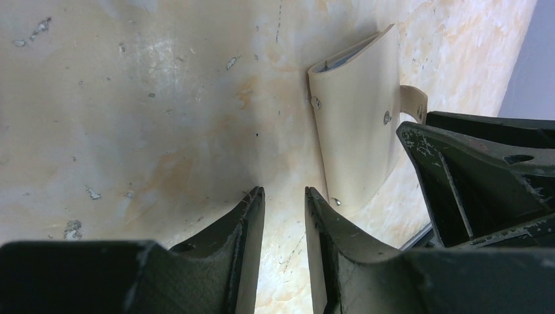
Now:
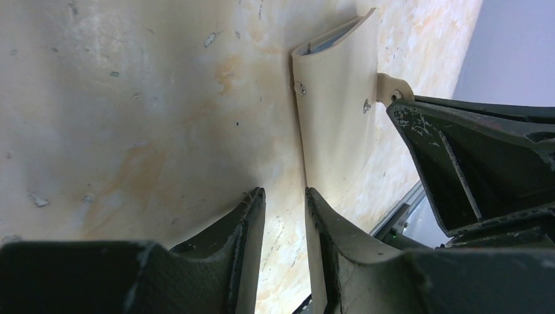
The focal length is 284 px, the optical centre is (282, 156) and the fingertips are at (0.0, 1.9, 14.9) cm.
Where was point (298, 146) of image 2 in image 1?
[317, 156]
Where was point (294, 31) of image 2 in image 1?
[310, 50]
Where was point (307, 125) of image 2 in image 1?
[324, 137]
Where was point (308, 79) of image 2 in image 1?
[323, 94]
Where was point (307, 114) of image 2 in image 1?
[324, 127]
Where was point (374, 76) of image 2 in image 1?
[396, 89]
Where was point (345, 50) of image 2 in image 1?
[360, 66]
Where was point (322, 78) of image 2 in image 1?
[338, 93]
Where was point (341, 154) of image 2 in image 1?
[360, 165]
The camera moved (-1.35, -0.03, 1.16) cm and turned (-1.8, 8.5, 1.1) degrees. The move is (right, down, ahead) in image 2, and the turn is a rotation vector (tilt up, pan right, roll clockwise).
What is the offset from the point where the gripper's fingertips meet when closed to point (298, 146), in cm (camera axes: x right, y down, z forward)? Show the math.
Same point in image 1: (317, 156)
Lens distortion: small
With the camera's turn undone = (317, 156) rotated by (1.8, -8.5, -1.1) degrees = (275, 147)
Parallax in x = 275 - 298 = -23 px
Pixels from centre = 275 - 282 = -7 px
Depth = (focal length * move right - pixels from centre * move ahead) / parallax = (284 * (-1.35) - (-7) * 1.16) / (-23) = (-383.4 - (-8.12)) / (-23) = -375.28 / (-23) = 16.3 cm
Right of the camera = (x - centre x) * depth / focal length = (298 - 282) * 16.3 / 284 = 0.9 cm
Down from the camera = (y - centre y) * depth / focal length = (146 - 156) * 16.3 / 284 = -0.6 cm
From the fingertips = (right, down, depth) - fingertips = (0.9, -0.6, 16.3) - (0.0, 1.9, 14.9) = (0.9, -2.5, 1.4) cm
Between the fingers? no
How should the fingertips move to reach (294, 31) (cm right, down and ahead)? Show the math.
Same point in image 1: (310, 50)
Lens distortion: small
With the camera's turn undone = (310, 50) rotated by (1.8, -8.5, -1.1) degrees = (266, 40)
Parallax in x = 266 - 294 = -28 px
Pixels from centre = 266 - 282 = -16 px
Depth = (focal length * move right - pixels from centre * move ahead) / parallax = (284 * (-1.35) - (-16) * 1.16) / (-28) = (-383.4 - (-18.56)) / (-28) = -364.84 / (-28) = 13.0 cm
Right of the camera = (x - centre x) * depth / focal length = (294 - 282) * 13.0 / 284 = 0.5 cm
Down from the camera = (y - centre y) * depth / focal length = (31 - 156) * 13.0 / 284 = -5.7 cm
From the fingertips = (right, down, depth) - fingertips = (0.5, -5.7, 13.0) - (0.0, 1.9, 14.9) = (0.5, -7.6, -1.9) cm
Between the fingers? no
